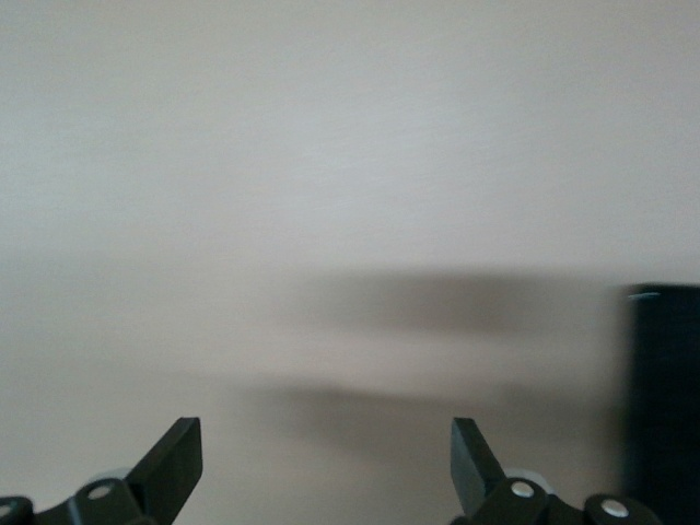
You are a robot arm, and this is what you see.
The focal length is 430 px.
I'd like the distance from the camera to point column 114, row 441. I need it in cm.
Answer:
25.8 cm
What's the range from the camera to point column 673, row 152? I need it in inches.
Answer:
7.4 in
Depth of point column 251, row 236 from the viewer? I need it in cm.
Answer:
22.8 cm
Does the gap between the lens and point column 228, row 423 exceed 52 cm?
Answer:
no
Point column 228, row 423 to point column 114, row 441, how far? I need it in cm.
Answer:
7.8 cm
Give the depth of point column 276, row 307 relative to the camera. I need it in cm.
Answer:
23.0 cm
